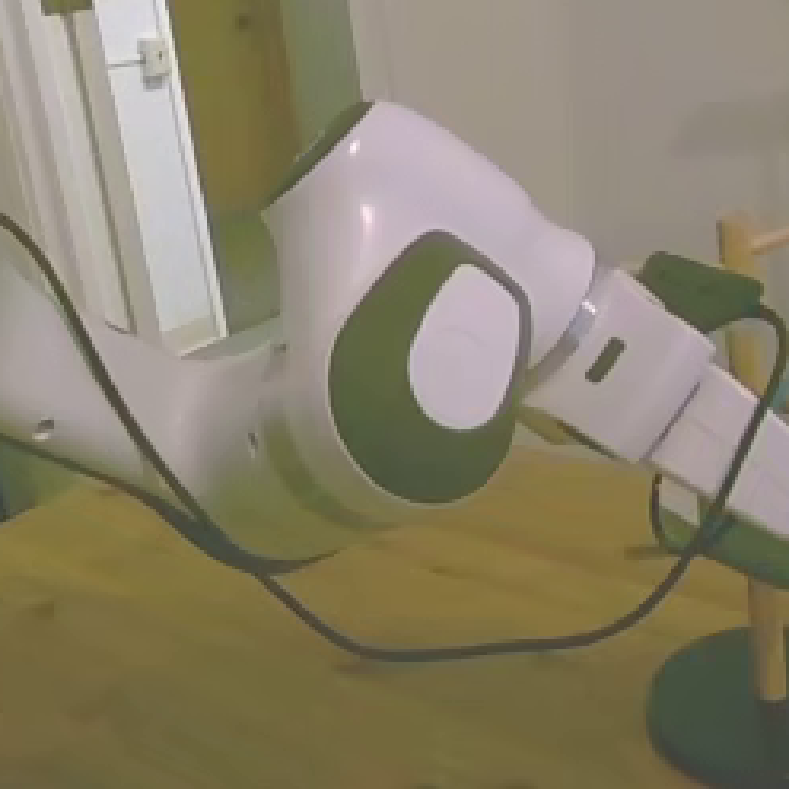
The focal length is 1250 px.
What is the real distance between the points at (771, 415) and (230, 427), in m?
0.22
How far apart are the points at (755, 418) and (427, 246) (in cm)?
15.2
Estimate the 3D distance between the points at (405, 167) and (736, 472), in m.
0.18
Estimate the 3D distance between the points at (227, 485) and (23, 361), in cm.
9.6
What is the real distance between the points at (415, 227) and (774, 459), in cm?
17.6
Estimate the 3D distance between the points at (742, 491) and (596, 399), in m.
0.07
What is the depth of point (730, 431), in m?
0.51
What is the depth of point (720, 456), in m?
0.51
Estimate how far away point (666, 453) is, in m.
0.52
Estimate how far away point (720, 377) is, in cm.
52.0
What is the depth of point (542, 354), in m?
0.54
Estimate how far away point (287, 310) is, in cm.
49.8
